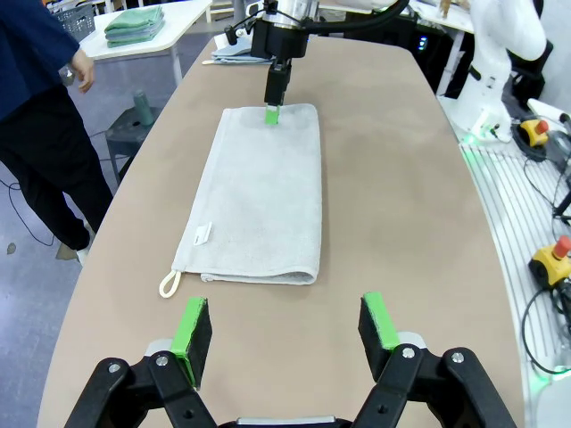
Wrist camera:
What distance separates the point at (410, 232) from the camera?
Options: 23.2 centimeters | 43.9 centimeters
43.9 centimeters

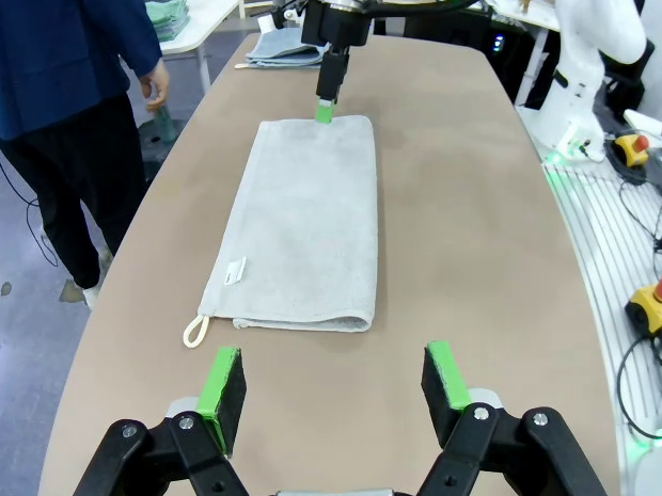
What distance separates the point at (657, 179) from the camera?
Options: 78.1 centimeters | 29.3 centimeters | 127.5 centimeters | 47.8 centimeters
78.1 centimeters

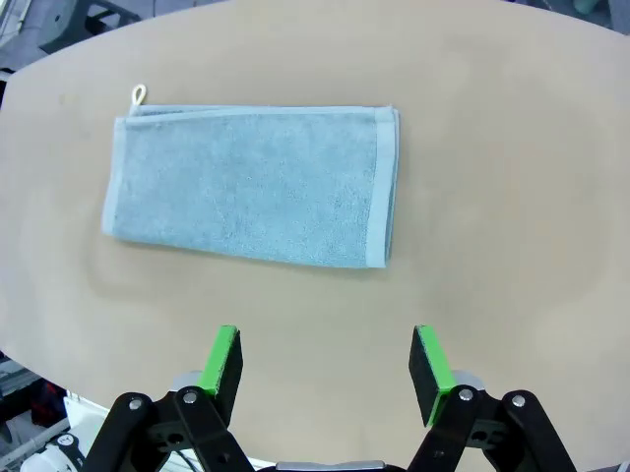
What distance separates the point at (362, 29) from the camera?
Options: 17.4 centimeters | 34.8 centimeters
34.8 centimeters

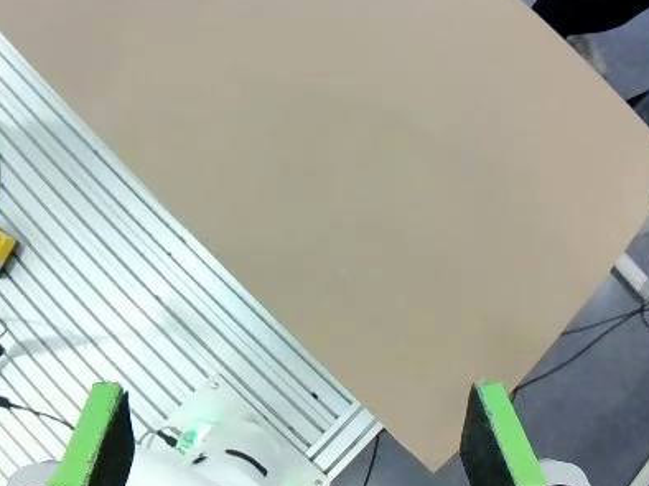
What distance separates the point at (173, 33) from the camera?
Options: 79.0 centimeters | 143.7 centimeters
79.0 centimeters

